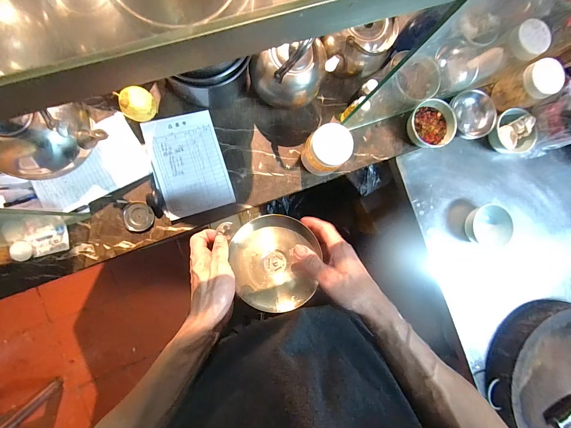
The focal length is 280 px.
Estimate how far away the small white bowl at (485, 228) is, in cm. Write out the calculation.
Endpoints: (464, 225), (513, 225)
Real span ≈ 11.2 cm
Span in the image = 513 - 464 = 49 px
Distance from the camera = focal length × real span / span in the image = 280 × 11.2 / 49 = 64.0 cm
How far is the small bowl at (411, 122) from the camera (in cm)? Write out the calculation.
Endpoints: (406, 123), (457, 123)
Real span ≈ 11.2 cm
Span in the image = 457 - 406 = 51 px
Distance from the camera = focal length × real span / span in the image = 280 × 11.2 / 51 = 61.5 cm
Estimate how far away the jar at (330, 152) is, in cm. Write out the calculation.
Endpoints: (305, 168), (348, 129)
Real span ≈ 11.2 cm
Span in the image = √((348 - 305)² + (168 - 129)²) = 58 px
Distance from the camera = focal length × real span / span in the image = 280 × 11.2 / 58 = 54.1 cm
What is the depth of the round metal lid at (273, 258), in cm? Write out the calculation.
Endpoints: (274, 213), (274, 313)
Real span ≈ 14.4 cm
Span in the image = 313 - 213 = 100 px
Distance from the camera = focal length × real span / span in the image = 280 × 14.4 / 100 = 40.3 cm
